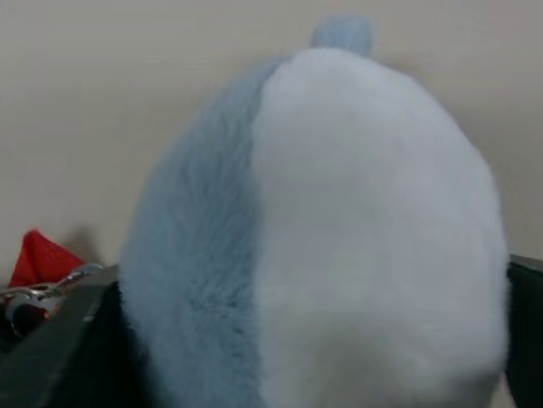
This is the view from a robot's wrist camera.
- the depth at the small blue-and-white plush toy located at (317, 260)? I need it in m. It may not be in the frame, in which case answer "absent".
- Along the camera's viewing axis, the small blue-and-white plush toy located at (317, 260) is 0.068 meters out.
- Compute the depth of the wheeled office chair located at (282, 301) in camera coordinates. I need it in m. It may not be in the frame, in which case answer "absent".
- absent
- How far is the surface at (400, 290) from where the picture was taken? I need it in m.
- The estimated depth of the surface at (400, 290) from the camera is 0.069 meters.
